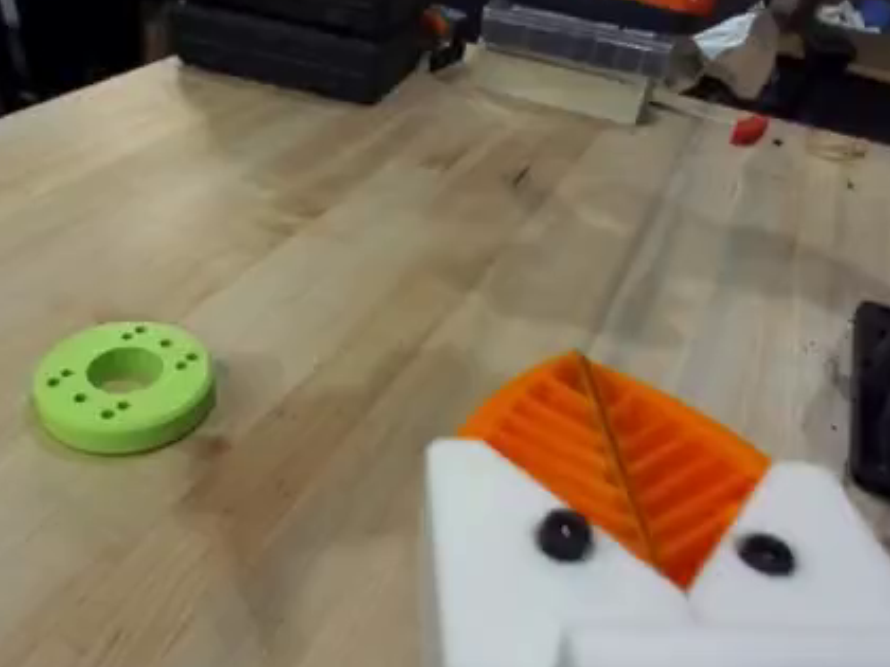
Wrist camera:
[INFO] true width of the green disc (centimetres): 8.8
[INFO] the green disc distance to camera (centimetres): 41.5
